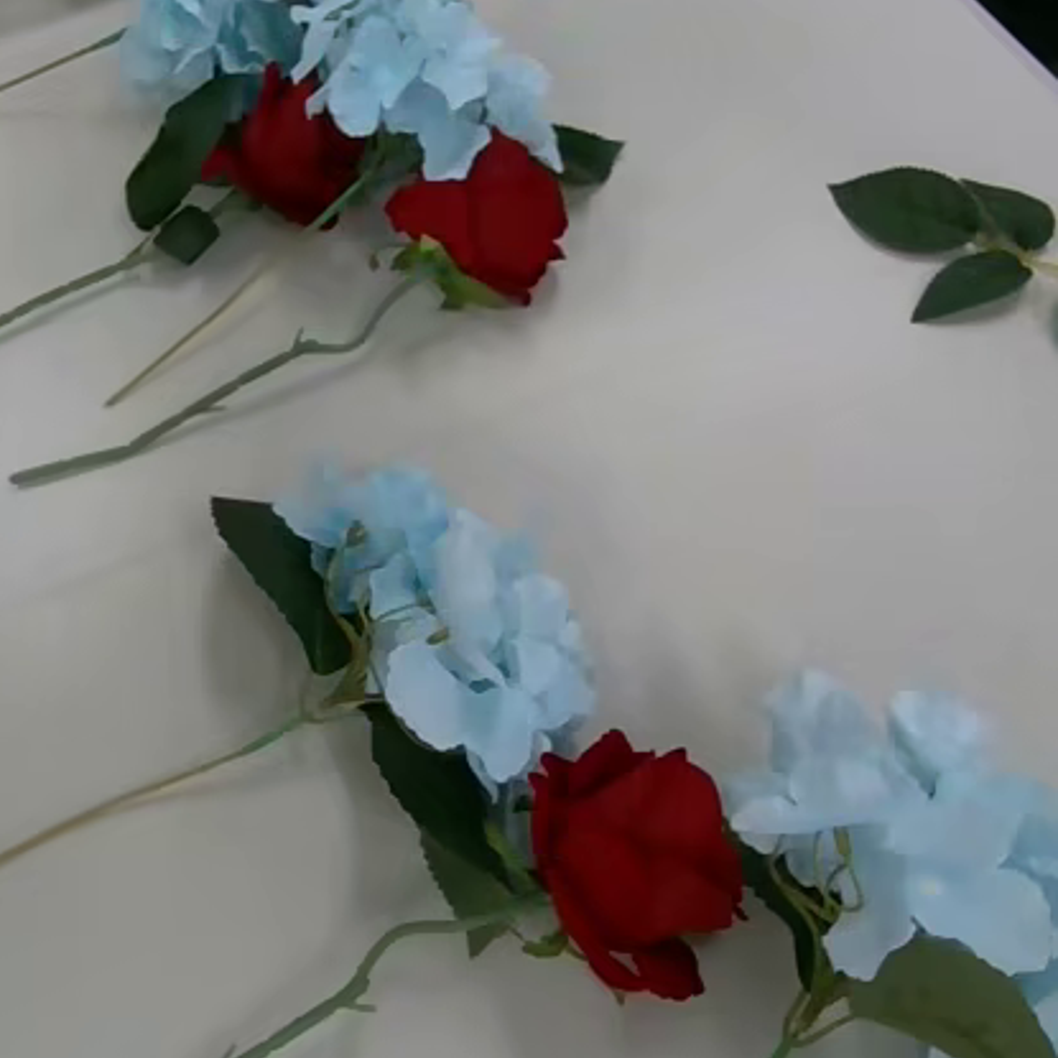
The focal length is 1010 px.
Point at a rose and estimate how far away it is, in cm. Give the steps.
Position in the image: (630, 857)
Edges: (595, 742), (687, 999)
Apparent size = √((687 - 595)² + (999 - 742)²) = 273 px
Actual size ≈ 9.3 cm
Depth = focal length · actual size / apparent size = 1010 · 9.3 / 273 = 34.4 cm
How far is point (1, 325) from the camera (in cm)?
56.3
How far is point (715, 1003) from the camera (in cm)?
36.6
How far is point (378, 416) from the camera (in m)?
0.497
